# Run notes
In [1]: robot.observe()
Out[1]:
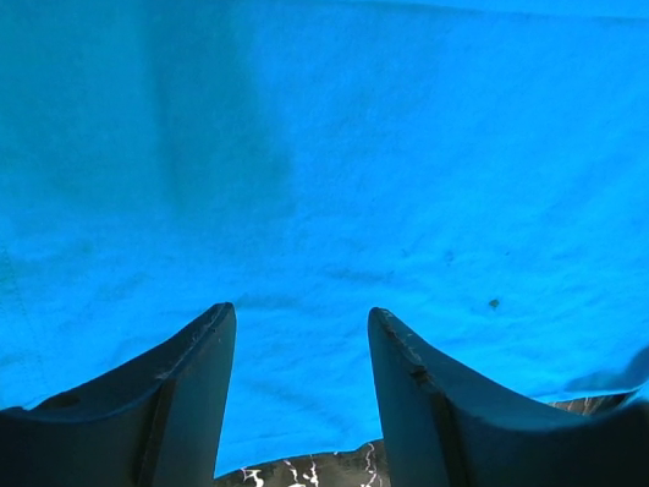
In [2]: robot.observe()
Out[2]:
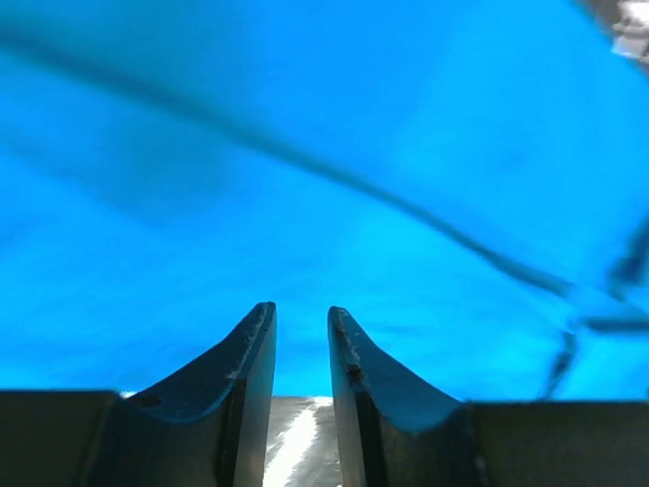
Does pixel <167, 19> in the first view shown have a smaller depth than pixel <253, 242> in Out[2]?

Yep.

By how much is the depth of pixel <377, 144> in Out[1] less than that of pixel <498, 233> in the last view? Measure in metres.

0.062

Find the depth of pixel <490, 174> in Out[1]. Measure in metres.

0.217

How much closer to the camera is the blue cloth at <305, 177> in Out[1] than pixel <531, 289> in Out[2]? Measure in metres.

0.104

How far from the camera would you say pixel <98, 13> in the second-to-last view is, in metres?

0.147

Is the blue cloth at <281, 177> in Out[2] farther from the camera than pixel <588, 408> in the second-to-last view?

Nope.

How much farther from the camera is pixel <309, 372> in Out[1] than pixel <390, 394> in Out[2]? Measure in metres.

0.168

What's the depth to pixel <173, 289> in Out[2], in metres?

0.188

